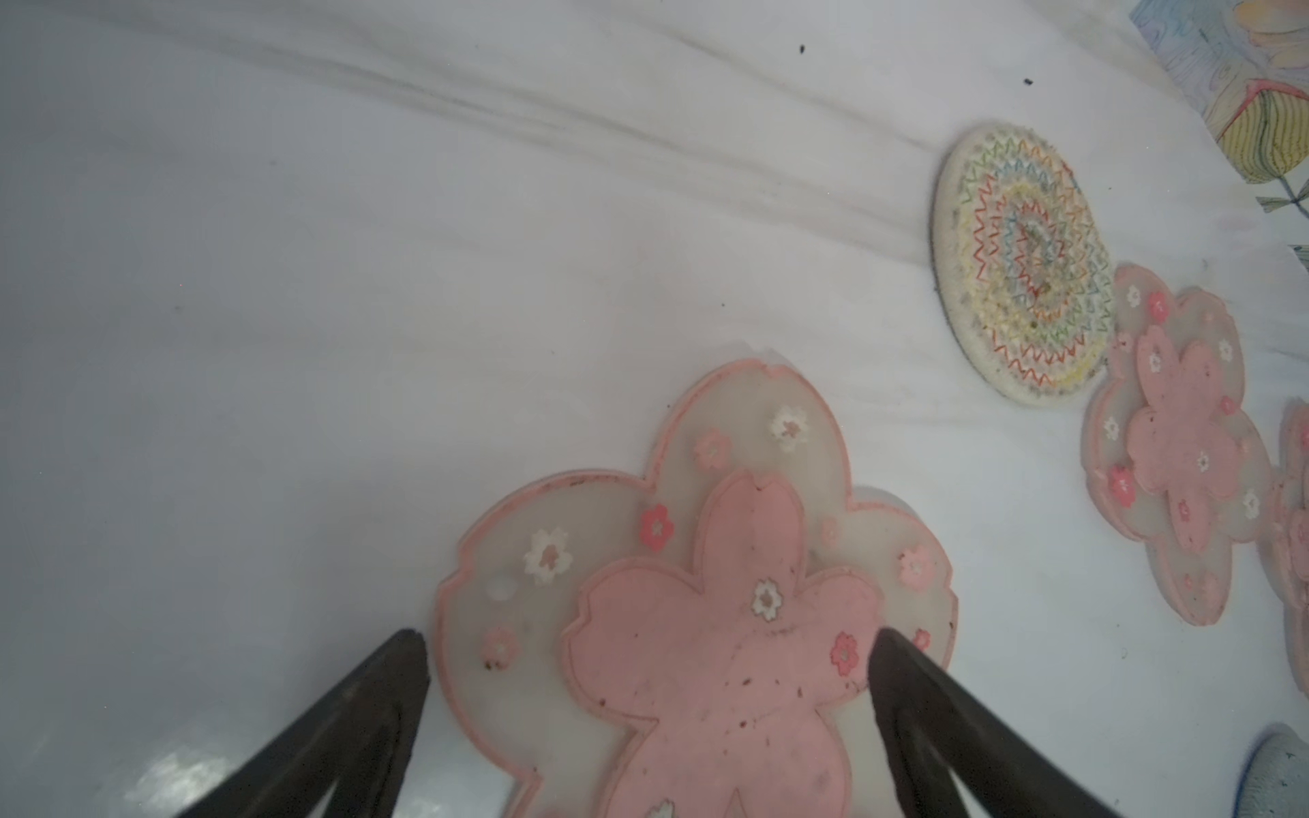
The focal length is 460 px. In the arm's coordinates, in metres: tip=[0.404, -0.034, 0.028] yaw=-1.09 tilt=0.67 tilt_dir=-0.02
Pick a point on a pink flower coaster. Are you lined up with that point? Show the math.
Pink flower coaster: at (661, 615)
Where the gripper would land if lowered vertically: (612, 627)
Gap right in the image ≈ 0.013 m
Gap up in the image ≈ 0.001 m
Image right, in the arm's axes = (cos(yaw), sin(yaw)) = (cos(-1.09), sin(-1.09)) = (0.462, -0.887)
Image up, in the arm's axes = (-sin(yaw), cos(yaw)) = (0.887, 0.462)
Move = gap right * image right + gap up * image up = 0.013 * (0.462, -0.887) + 0.001 * (0.887, 0.462) = (0.007, -0.011) m
Goal = tip + move = (0.404, -0.034) + (0.007, -0.011) = (0.411, -0.045) m
Distance to move = sqrt(0.007^2 + (-0.011)^2) = 0.013 m
Lined up (within 0.02 m)? 0.013 < 0.02, so yes
